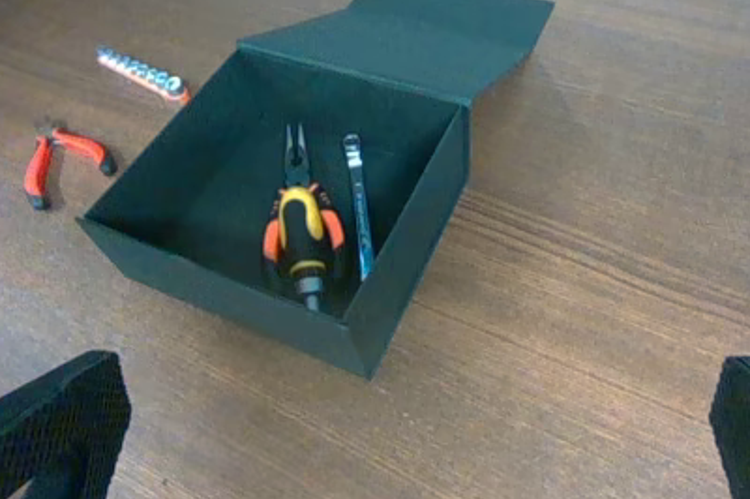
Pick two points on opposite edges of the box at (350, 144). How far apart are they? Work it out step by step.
Real size ≈ 21.2 cm
Opposite edges: (213, 78), (457, 197)
Apparent size = √((457 − 213)² + (197 − 78)²) = 271 px
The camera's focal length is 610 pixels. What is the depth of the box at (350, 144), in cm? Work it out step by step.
Depth = focal length × real size / apparent size = 610 × 21.2 / 271 = 47.7 cm
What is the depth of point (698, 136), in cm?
50.2
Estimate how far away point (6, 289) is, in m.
0.45
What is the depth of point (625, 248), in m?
0.44
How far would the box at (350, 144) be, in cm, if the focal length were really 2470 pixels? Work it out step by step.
Depth = focal length × real size / apparent size = 2470 × 21.2 / 271 = 193.2 cm
